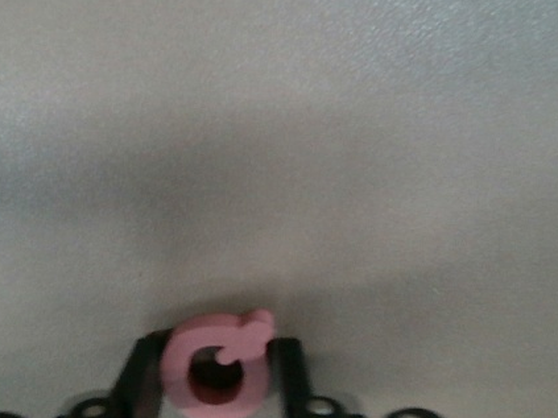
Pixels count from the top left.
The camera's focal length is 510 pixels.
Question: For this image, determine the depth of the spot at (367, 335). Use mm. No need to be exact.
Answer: 155 mm

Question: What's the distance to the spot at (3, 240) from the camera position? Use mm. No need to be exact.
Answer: 148 mm

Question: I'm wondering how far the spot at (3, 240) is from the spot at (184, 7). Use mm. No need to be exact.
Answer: 86 mm

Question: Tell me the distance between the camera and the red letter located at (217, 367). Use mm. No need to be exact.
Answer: 156 mm

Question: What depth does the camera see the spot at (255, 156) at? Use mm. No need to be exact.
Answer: 143 mm

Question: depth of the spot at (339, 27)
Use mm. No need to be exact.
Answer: 135 mm

